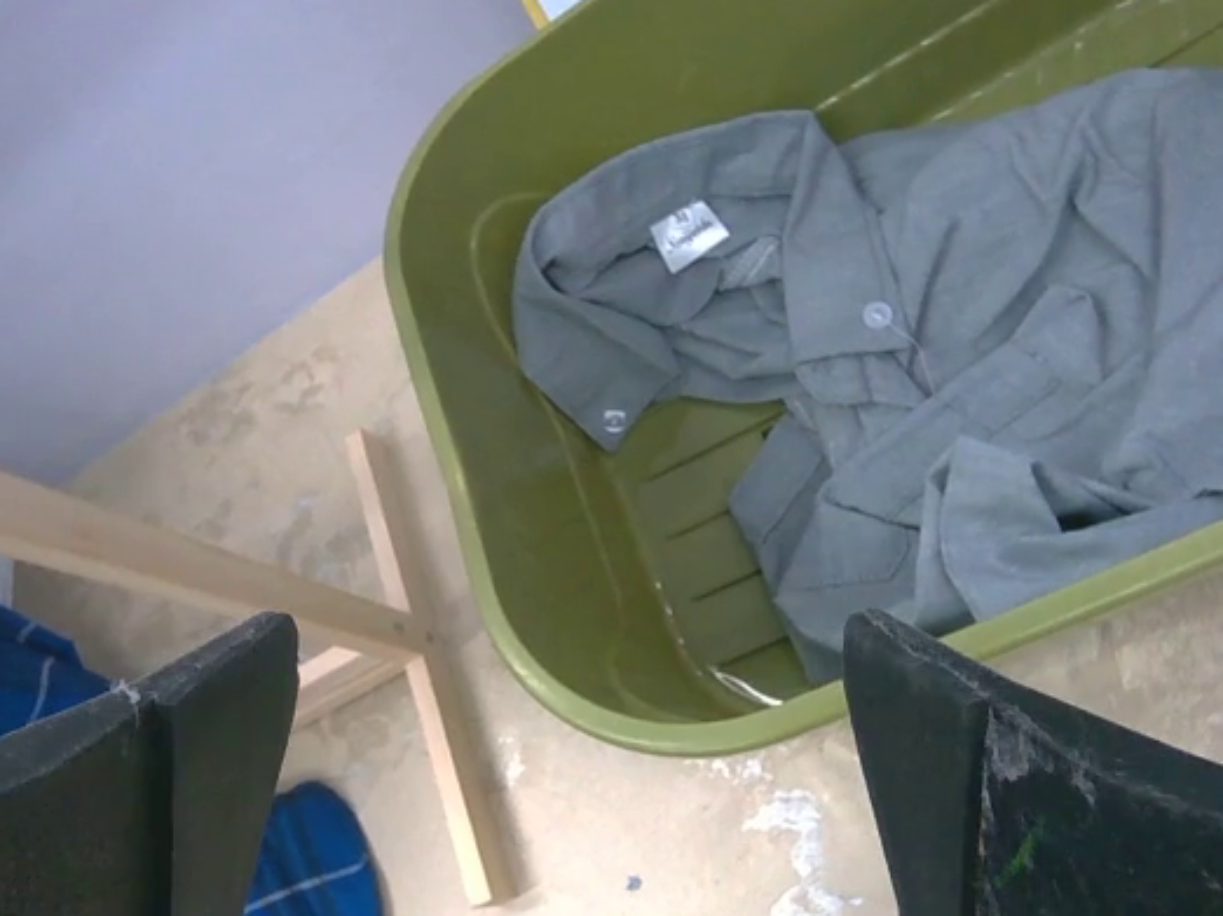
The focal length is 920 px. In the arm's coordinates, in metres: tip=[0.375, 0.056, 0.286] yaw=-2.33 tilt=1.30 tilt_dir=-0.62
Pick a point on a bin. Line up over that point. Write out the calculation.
Bin: at (689, 558)
Going straight down, the gripper lands at: (756, 726)
Offset right in the image ≈ -0.065 m
Offset up in the image ≈ 0.101 m
Image right, in the arm's axes = (cos(yaw), sin(yaw)) = (cos(-2.33), sin(-2.33)) = (-0.688, -0.725)
Image up, in the arm's axes = (-sin(yaw), cos(yaw)) = (0.725, -0.688)
Move = offset right × image right + offset up × image up = -0.065 × (-0.688, -0.725) + 0.101 × (0.725, -0.688) = (0.118, -0.022) m
Target = tip + move = (0.375, 0.056) + (0.118, -0.022) = (0.493, 0.034) m
Length of the move = √(0.118² + (-0.022)²) = 0.120 m
Lined up before moving (within 0.02 m)? 0.120 ≥ 0.02, so no
